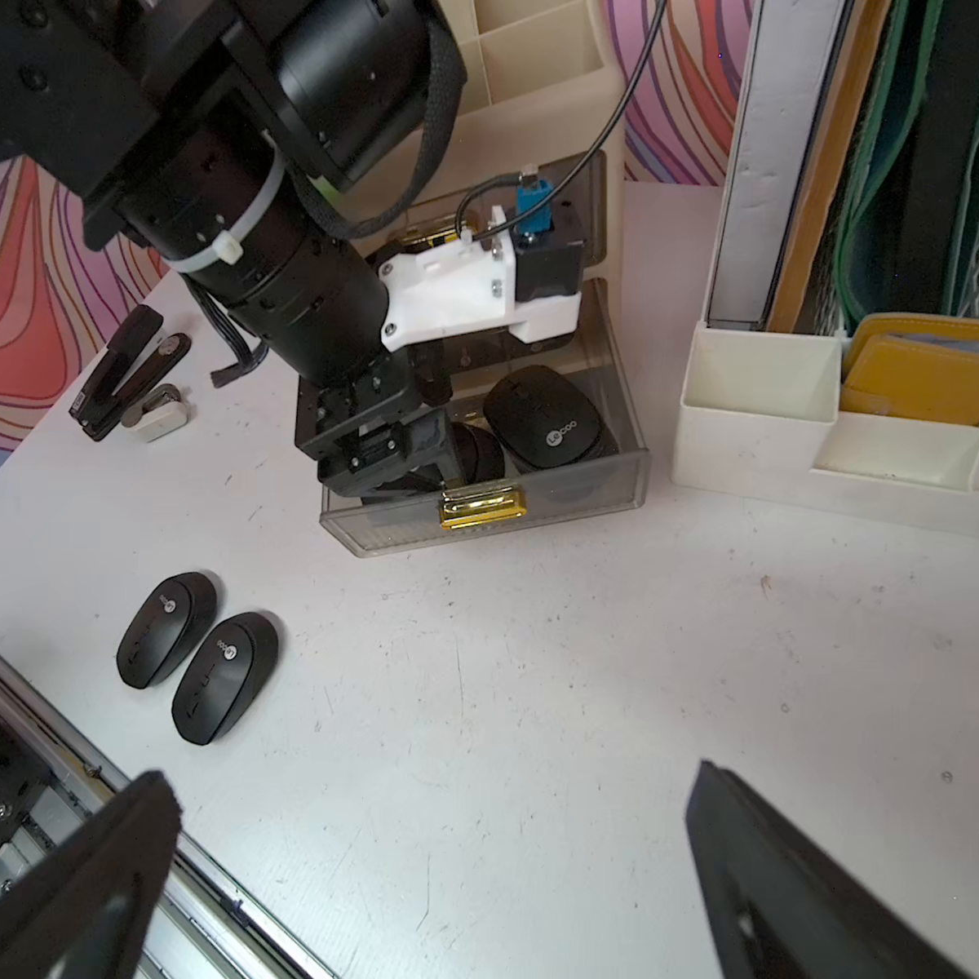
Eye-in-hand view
**do i go right to grab the black mouse @ [174, 617]?
A: Yes B: No**
B

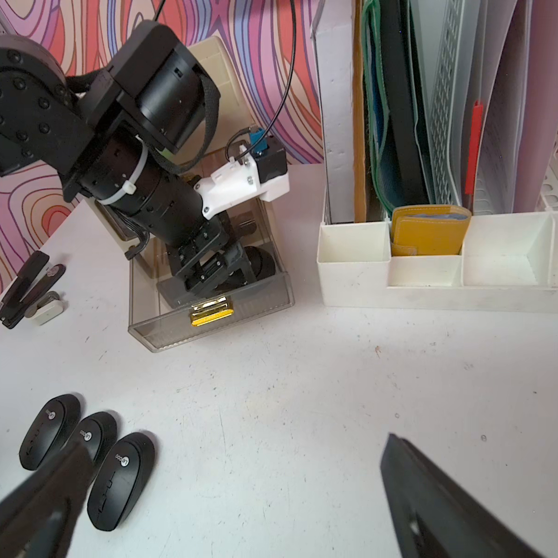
**do i go right to grab the gold handle?
A: No B: Yes**
A

